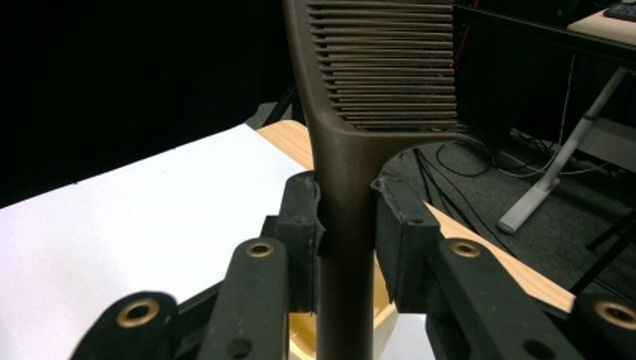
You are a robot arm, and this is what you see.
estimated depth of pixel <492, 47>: 1500 mm
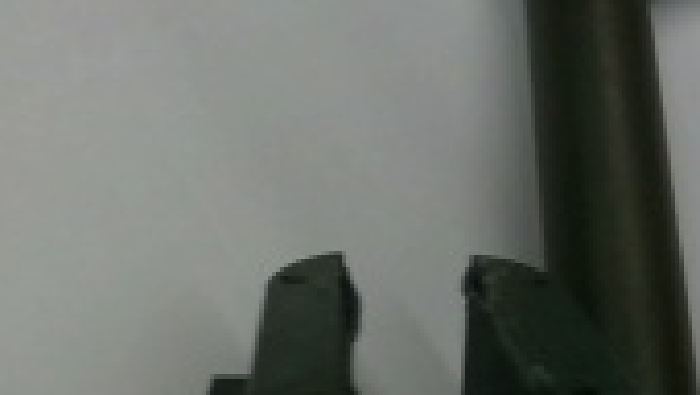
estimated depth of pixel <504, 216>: 140 mm
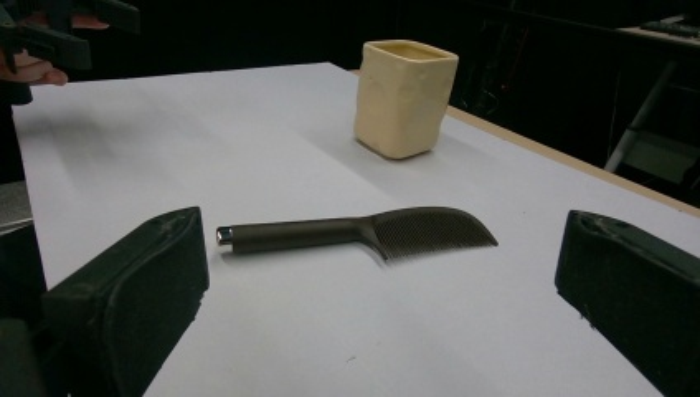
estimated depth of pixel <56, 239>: 249 mm
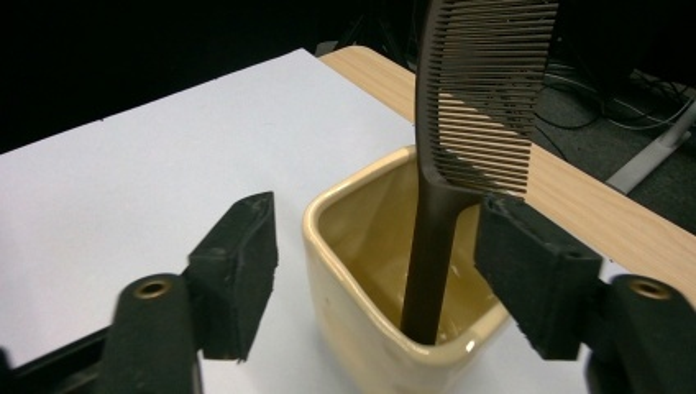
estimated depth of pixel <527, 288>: 76 mm
